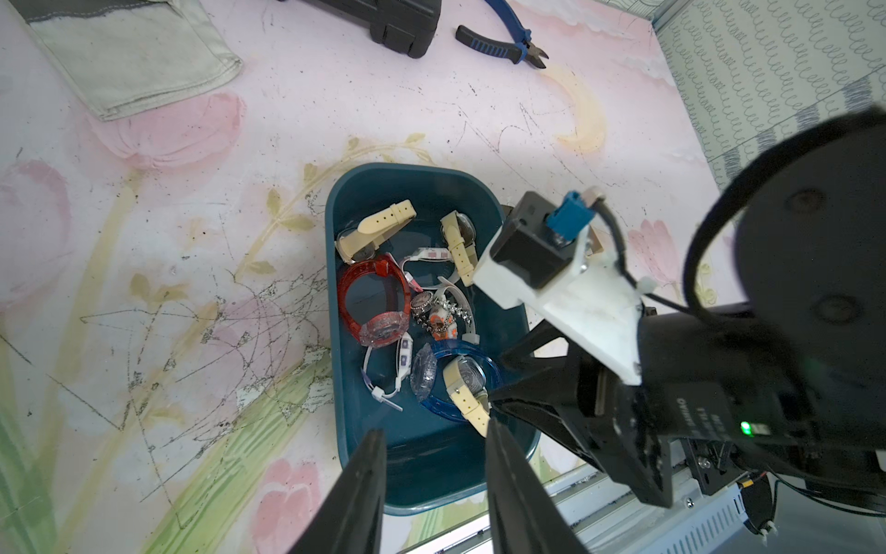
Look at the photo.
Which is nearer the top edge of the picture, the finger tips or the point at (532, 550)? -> The finger tips.
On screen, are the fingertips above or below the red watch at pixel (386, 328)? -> Below.
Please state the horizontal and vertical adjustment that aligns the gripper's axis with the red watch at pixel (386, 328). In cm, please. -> 4.0cm left, 6.1cm down.
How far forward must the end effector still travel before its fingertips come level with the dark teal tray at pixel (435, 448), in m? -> 0.116m.
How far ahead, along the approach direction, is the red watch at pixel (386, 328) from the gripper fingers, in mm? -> 137mm.
